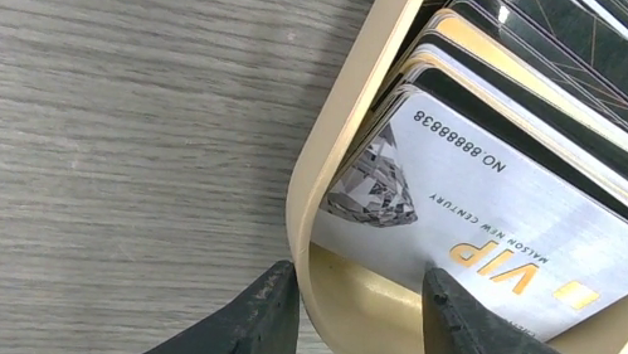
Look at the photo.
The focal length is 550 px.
the silver VIP card distance from viewpoint:
13.7 cm
